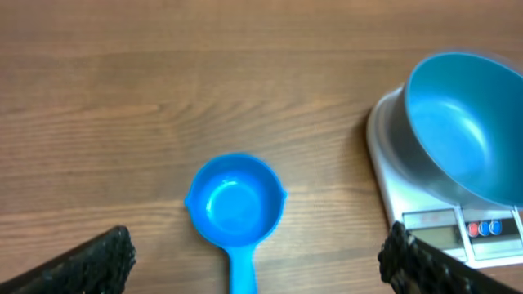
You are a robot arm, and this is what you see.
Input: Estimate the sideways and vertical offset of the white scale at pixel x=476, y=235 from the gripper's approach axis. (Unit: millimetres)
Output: right 236mm, then down 142mm
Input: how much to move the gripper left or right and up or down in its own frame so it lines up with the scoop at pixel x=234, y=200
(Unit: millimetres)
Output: left 29mm, then down 102mm
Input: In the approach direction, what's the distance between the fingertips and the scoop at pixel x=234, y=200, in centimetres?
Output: about 15.8cm
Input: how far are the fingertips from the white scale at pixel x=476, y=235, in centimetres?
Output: about 31.2cm
